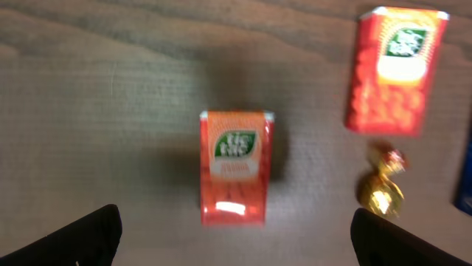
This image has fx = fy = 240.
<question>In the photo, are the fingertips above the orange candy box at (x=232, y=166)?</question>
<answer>No.</answer>
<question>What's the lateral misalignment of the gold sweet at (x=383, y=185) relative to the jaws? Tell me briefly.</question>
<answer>Should be 89 millimetres right.</answer>
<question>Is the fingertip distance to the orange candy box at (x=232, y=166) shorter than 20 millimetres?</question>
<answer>No.</answer>
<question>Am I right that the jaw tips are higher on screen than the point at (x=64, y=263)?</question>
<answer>Yes.</answer>
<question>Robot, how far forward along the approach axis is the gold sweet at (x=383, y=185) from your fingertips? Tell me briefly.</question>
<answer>Around 49 millimetres to go.</answer>
